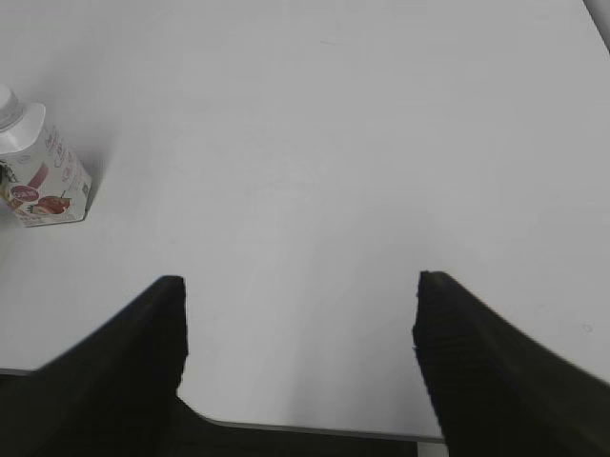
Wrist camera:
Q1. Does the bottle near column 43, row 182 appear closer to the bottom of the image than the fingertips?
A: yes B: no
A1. B

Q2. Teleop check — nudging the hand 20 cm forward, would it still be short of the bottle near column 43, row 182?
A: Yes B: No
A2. A

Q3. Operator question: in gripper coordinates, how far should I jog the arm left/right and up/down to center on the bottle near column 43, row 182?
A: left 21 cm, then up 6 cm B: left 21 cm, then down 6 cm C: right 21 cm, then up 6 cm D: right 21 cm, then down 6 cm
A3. B

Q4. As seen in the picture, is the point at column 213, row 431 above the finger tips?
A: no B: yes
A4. A

